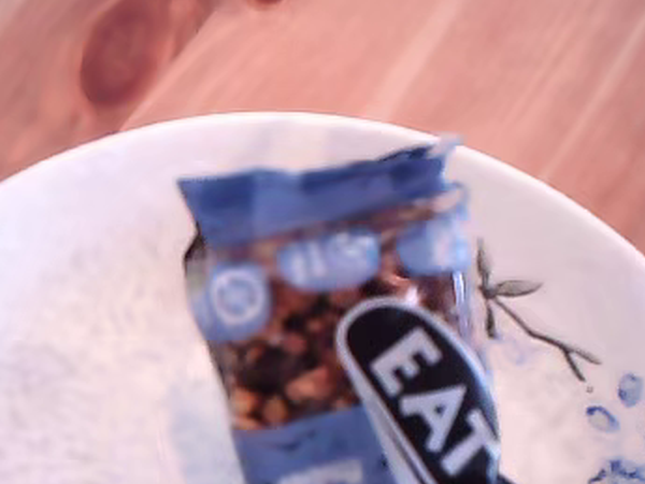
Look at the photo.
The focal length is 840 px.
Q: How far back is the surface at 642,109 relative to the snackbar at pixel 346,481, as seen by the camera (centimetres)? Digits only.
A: 11.2
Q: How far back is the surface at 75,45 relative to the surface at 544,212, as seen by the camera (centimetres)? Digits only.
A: 5.0
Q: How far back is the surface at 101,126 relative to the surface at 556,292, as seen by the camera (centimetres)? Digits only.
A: 3.6
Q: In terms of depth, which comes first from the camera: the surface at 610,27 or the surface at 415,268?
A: surface at 415,268
